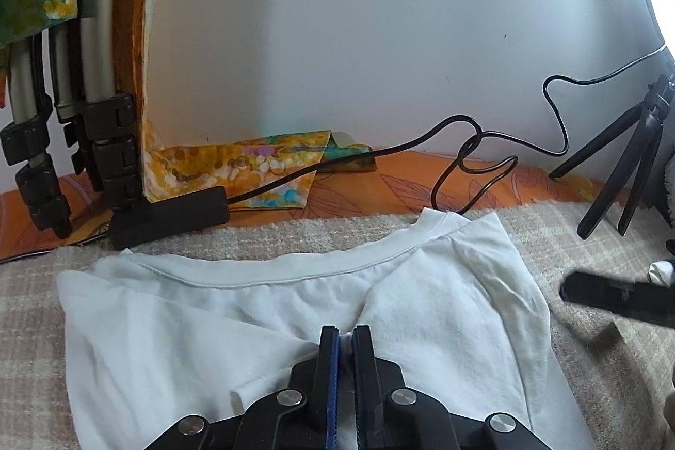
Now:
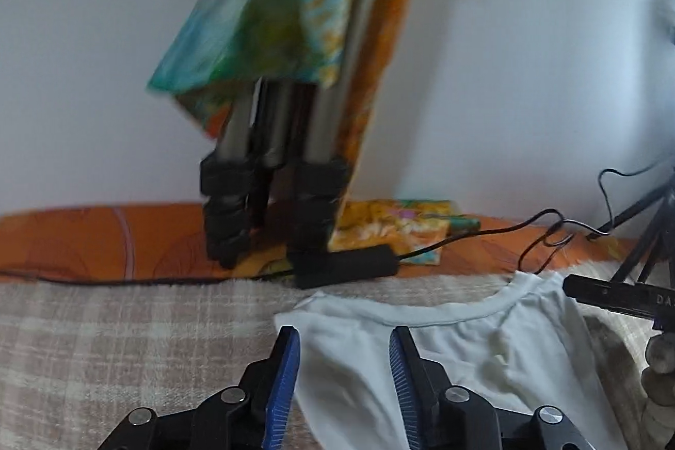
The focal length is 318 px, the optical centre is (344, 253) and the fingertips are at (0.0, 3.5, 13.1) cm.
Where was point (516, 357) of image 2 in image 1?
[403, 325]
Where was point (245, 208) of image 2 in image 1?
[56, 170]
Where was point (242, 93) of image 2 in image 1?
[14, 59]
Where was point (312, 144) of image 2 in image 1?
[88, 84]
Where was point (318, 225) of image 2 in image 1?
[124, 174]
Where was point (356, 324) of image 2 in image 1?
[156, 287]
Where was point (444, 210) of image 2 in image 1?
[317, 141]
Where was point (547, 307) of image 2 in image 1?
[468, 255]
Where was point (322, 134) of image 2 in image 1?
[93, 71]
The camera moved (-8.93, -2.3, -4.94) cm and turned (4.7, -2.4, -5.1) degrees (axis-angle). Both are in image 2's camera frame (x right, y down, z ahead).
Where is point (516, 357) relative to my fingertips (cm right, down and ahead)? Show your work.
Same point in image 1: (403, 325)
Lens distortion: too large to triangulate
Estimated depth ~ 18.9 cm
Right of the camera ~ 12.0 cm
Down from the camera ~ 7.3 cm
Offset = (right, down, depth) - fingertips = (12.0, 7.3, 18.9) - (0.0, 3.5, 13.1) = (12.0, 3.8, 5.8) cm
Between the fingers? no
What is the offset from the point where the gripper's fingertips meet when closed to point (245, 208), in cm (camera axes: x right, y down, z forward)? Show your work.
Same point in image 1: (56, 170)
Lens distortion: too large to triangulate
Estimated depth ~ 16.5 cm
Right of the camera ~ -5.4 cm
Down from the camera ~ -2.4 cm
Offset = (right, down, depth) - fingertips = (-5.4, -2.4, 16.5) - (0.0, 3.5, 13.1) = (-5.4, -5.9, 3.4) cm
Between the fingers? no
